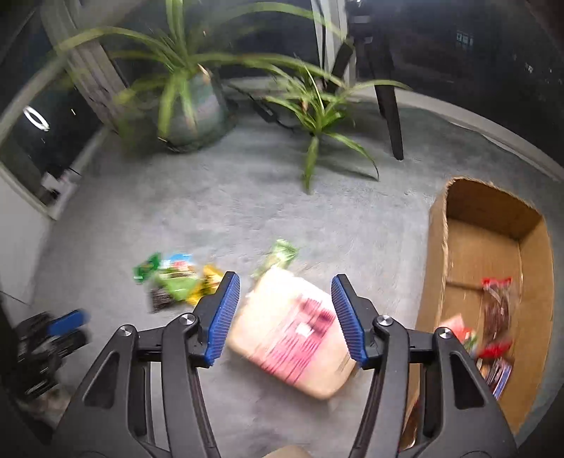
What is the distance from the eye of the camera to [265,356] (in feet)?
0.478

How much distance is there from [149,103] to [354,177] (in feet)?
2.112

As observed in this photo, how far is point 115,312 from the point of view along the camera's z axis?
0.215 m

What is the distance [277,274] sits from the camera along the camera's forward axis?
179 mm

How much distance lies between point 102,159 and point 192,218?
0.475m

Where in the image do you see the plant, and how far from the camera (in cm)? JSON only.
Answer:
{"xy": [180, 81], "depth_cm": 20.5}

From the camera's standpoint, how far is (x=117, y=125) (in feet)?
1.741

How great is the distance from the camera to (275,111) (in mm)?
329

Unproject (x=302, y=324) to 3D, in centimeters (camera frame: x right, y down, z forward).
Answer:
(1.5, 7.8, 15.4)

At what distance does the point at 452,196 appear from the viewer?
0.555 feet

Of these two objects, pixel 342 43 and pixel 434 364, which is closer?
pixel 434 364

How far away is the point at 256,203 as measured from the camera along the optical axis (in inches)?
10.04

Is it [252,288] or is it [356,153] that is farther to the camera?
[356,153]

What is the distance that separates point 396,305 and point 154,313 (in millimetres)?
263

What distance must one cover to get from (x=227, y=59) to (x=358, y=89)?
0.580ft

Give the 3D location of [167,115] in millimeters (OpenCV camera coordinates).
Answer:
(-138, -128, 209)

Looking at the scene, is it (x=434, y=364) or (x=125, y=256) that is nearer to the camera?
(x=434, y=364)

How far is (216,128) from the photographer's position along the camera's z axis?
1.056ft
